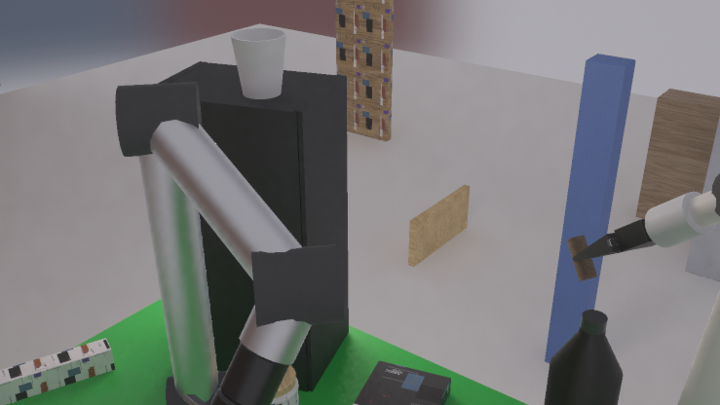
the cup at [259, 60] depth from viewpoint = 1.1 m
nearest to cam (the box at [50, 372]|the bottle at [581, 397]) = the bottle
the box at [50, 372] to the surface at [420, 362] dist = 0.6 m
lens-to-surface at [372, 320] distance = 2.9 m
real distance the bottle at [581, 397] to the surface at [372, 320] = 2.0 m
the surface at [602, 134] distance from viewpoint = 2.2 m
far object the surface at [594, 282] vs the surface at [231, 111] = the surface at [594, 282]
